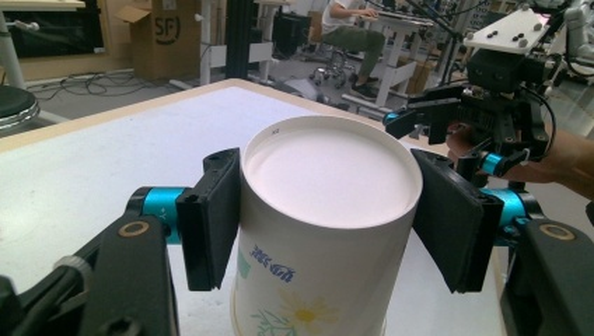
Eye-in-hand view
Q1. Farther one, the point at (404, 80) or the point at (152, 55)?
A1. the point at (404, 80)

Q2. Estimate depth: the point at (272, 185). (in inches) Spell it out.
A2. four inches

Q3. I want to know how far the point at (62, 100) is from the camera. (in inches) Spell it out.
A3. seventy-four inches

Q4. Camera-to-point at (72, 195) range, in inches? Spell it out.
A4. eleven inches

Q5. Would you say the point at (203, 321) lies more than 4 inches from where the camera is? Reply YES or NO.
A5. YES

Q6. I'd like to know the distance between the point at (203, 321) and the point at (272, 185). (in inches) Spell it out.
A6. six inches

Q7. distance camera the point at (514, 62)
(in inches) Spell it out.
A7. ten inches

